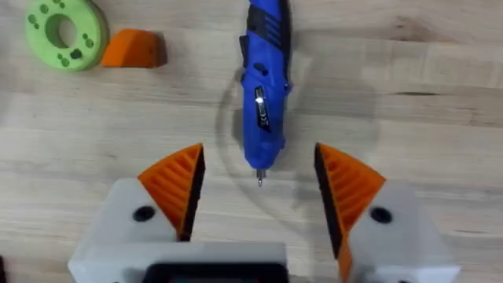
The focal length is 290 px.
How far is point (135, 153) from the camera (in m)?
0.38
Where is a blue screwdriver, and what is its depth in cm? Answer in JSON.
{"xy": [266, 42], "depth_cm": 29.9}
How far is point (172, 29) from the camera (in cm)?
33.9
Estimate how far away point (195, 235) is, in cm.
40.0
